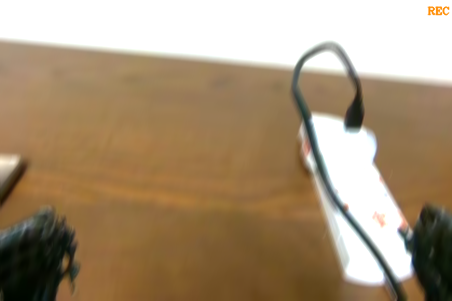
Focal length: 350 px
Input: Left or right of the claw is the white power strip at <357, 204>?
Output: right
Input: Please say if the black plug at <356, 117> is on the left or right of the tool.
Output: right
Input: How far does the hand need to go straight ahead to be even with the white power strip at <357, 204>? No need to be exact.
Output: roughly 0.17 m
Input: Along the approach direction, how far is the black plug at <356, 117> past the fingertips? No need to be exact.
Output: roughly 0.24 m
